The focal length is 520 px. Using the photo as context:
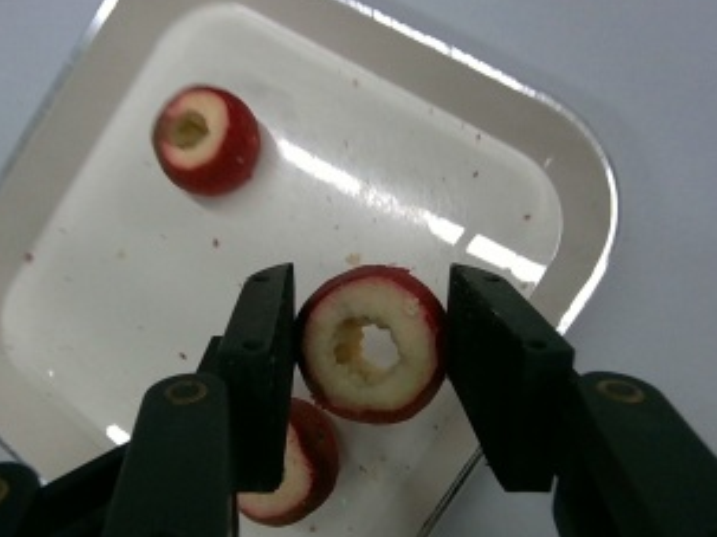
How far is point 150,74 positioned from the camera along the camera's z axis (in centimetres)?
15.8

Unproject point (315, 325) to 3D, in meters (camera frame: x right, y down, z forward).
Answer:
(-0.007, 0.009, 0.085)

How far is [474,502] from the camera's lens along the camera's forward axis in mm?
130

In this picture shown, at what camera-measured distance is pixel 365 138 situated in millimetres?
143

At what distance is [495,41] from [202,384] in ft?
0.40

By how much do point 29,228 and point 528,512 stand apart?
0.17m

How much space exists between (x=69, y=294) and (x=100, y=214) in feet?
0.09

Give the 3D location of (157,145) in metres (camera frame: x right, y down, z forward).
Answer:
(-0.054, -0.033, 0.134)

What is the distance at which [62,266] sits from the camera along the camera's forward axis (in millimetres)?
156

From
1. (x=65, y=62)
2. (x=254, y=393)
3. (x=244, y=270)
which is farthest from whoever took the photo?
(x=65, y=62)

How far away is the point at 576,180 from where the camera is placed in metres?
0.12

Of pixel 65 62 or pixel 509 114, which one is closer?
pixel 509 114

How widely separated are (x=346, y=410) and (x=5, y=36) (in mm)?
185

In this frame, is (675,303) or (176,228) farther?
(176,228)

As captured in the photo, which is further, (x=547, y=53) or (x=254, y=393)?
(x=547, y=53)

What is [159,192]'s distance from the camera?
0.499 feet

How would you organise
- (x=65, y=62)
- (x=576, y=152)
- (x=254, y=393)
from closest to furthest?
1. (x=254, y=393)
2. (x=576, y=152)
3. (x=65, y=62)

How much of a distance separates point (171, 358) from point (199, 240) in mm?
35

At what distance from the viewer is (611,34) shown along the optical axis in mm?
137

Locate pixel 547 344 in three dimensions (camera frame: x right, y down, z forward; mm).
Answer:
(25, 10, 70)

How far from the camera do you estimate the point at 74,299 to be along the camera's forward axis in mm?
154

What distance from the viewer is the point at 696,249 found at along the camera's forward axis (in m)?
0.13

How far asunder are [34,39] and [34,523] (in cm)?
17.9
